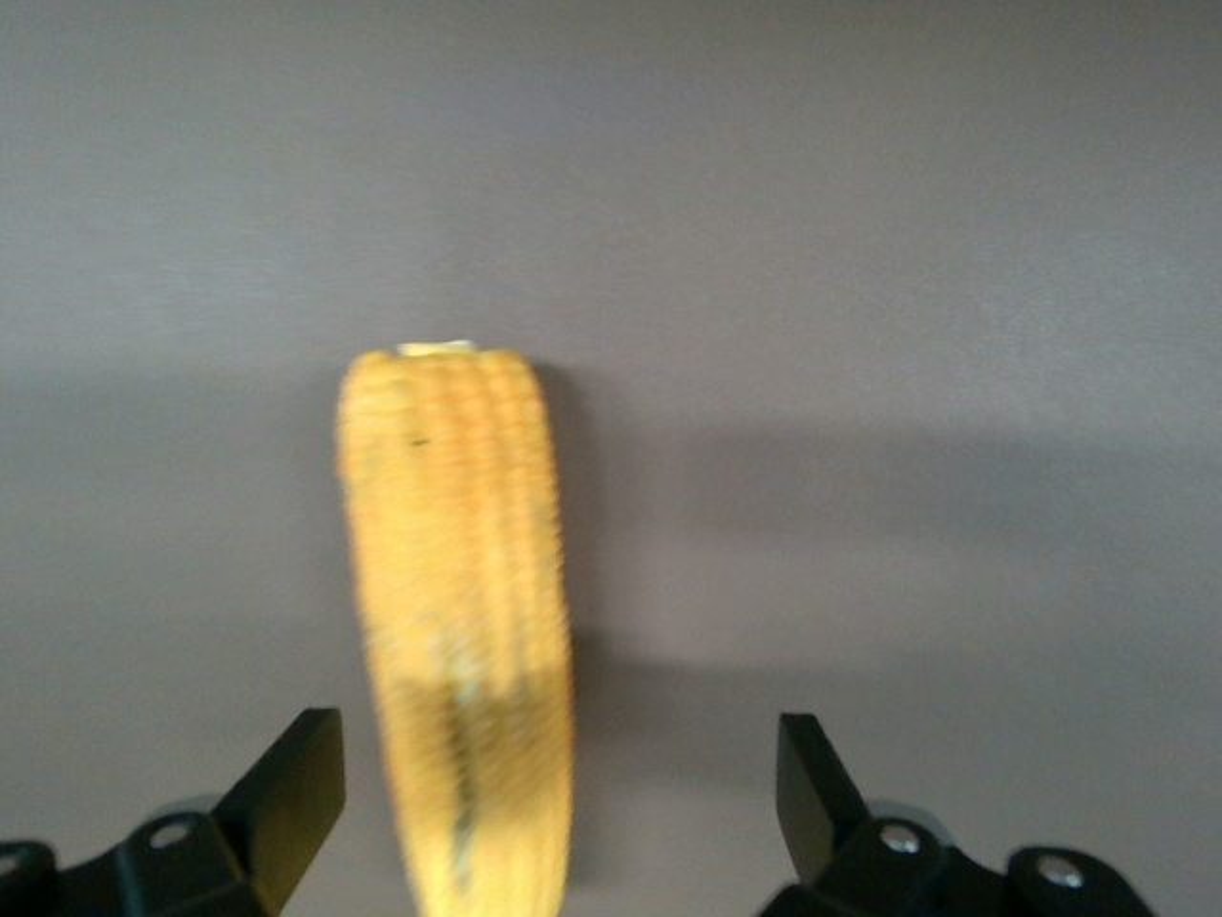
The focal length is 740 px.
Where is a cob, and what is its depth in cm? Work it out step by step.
Position in the image: (463, 660)
Edge pixels: (365, 642), (568, 621)
Size in pixels = √((568 - 365)² + (642 - 621)²) = 204 px
Actual size ≈ 4.5 cm
Depth = focal length · actual size / size in pixels = 740 · 4.5 / 204 = 16.3 cm
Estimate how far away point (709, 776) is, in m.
0.21
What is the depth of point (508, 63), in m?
0.19
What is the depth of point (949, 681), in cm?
20.5
